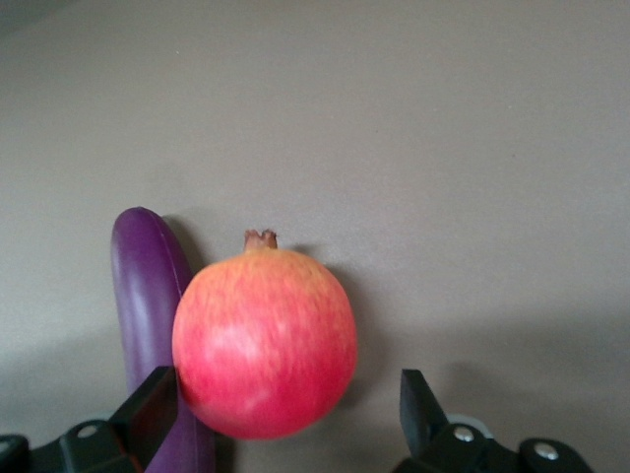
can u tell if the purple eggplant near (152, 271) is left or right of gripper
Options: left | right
left

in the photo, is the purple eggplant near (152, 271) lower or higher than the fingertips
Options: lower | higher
higher

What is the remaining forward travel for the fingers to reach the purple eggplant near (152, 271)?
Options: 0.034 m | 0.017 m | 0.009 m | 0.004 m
0.034 m

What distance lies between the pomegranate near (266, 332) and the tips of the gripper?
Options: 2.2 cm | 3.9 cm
3.9 cm

